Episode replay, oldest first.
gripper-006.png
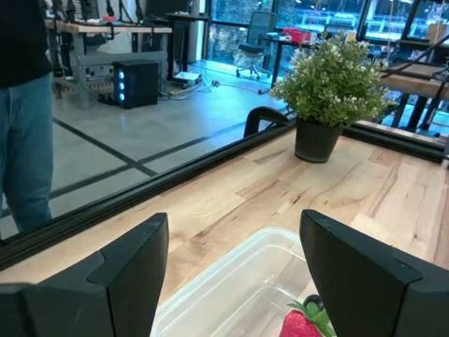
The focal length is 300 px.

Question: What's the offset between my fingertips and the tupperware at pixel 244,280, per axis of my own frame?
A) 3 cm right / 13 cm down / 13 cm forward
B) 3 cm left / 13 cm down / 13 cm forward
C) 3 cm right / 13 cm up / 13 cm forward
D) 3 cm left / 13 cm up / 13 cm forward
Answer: A)

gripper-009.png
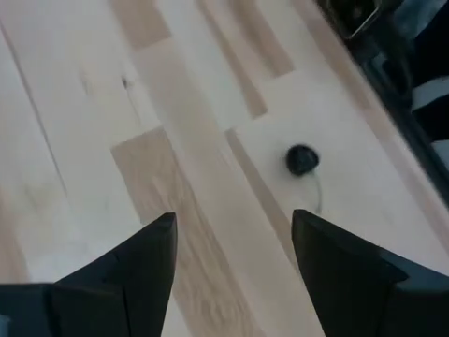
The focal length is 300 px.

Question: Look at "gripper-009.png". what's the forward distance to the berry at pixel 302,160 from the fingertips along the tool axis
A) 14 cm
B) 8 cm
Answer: A)

